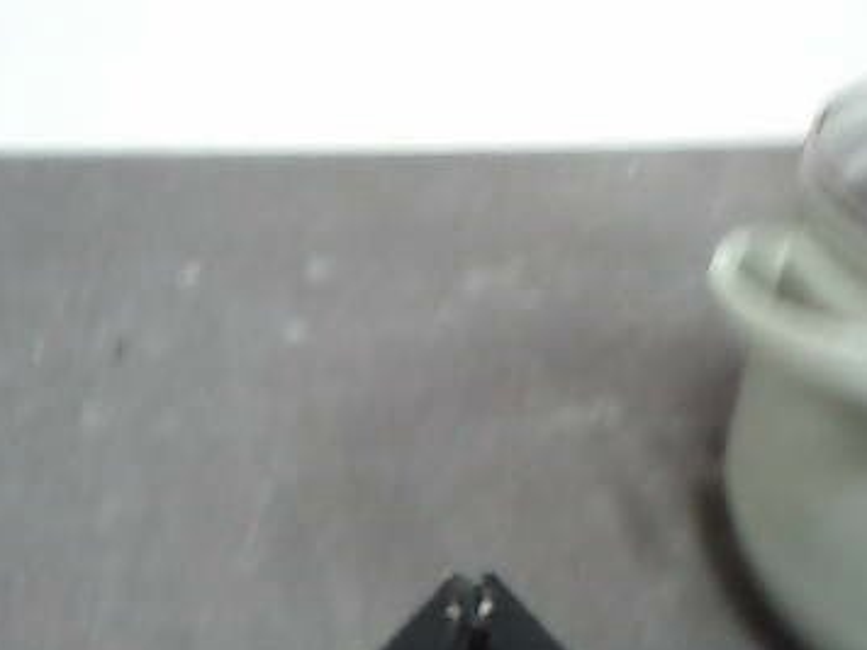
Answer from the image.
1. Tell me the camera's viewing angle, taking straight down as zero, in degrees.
64 deg
